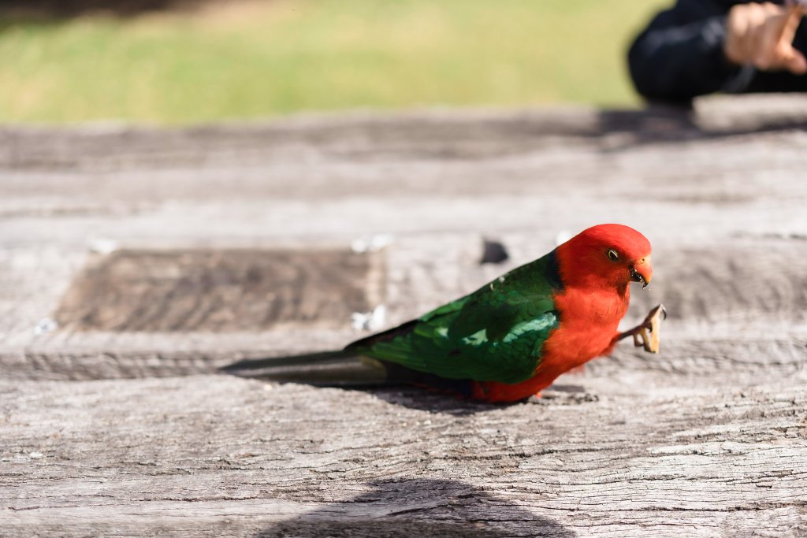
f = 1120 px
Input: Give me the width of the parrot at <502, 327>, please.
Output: 10.3 cm
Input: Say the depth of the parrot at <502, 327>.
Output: 97.4 cm
